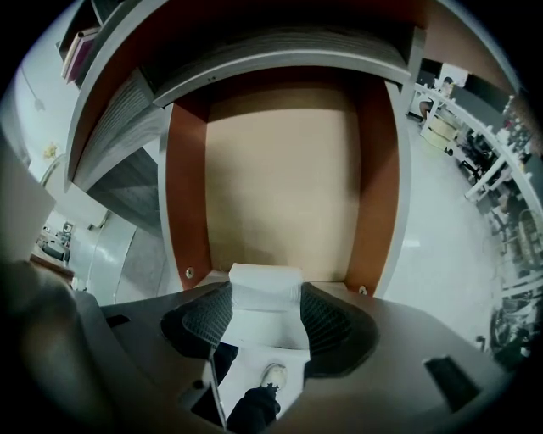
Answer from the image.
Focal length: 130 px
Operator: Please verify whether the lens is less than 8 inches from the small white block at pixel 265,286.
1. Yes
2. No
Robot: 1
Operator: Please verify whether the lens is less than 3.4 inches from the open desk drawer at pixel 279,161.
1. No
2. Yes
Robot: 1
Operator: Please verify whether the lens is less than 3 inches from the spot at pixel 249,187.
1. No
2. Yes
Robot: 1
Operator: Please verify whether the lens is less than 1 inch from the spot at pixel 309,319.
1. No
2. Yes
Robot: 1
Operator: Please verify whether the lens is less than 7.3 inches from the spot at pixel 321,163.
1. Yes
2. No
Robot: 1
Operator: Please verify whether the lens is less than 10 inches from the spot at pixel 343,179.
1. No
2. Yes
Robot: 2
